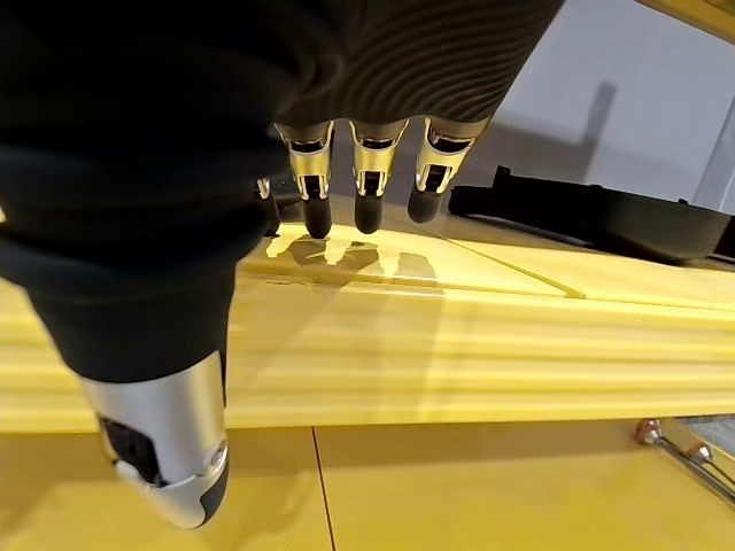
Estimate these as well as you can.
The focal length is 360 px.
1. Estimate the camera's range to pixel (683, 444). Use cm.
Around 68 cm.
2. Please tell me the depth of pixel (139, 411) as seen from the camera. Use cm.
Around 6 cm.
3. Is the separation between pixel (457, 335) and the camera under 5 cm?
No.
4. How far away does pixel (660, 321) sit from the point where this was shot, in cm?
Around 13 cm.
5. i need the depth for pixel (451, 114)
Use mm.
Around 89 mm.
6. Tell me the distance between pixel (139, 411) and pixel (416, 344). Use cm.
Around 7 cm.
